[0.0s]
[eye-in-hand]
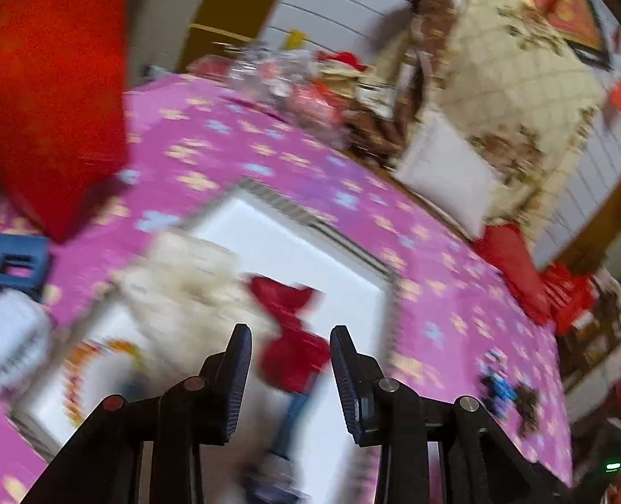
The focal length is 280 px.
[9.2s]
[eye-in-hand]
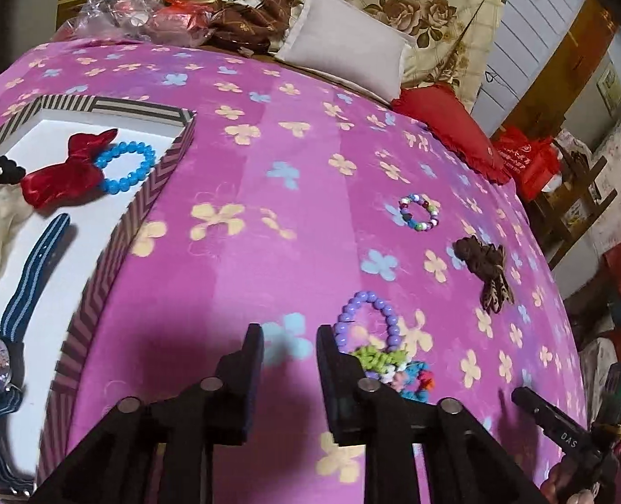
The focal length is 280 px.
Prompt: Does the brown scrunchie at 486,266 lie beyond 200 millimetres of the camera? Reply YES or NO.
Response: YES

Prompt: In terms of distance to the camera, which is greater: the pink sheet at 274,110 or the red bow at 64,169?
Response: the pink sheet

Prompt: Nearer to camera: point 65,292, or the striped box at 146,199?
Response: point 65,292

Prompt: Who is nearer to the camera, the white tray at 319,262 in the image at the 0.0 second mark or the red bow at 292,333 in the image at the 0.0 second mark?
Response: the red bow

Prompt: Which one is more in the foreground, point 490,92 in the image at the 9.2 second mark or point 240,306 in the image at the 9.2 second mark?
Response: point 240,306 in the image at the 9.2 second mark

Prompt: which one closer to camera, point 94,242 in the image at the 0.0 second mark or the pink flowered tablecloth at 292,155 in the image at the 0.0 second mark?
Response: point 94,242 in the image at the 0.0 second mark

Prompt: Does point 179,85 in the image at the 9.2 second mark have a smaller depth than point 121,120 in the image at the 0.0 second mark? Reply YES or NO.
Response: NO

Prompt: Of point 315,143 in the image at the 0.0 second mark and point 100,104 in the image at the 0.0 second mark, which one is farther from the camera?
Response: point 315,143 in the image at the 0.0 second mark

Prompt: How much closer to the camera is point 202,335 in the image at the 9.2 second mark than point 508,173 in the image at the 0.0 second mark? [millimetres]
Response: 751 millimetres

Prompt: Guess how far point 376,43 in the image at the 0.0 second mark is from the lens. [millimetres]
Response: 800 millimetres

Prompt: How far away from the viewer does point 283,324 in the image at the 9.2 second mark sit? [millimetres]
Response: 180 millimetres

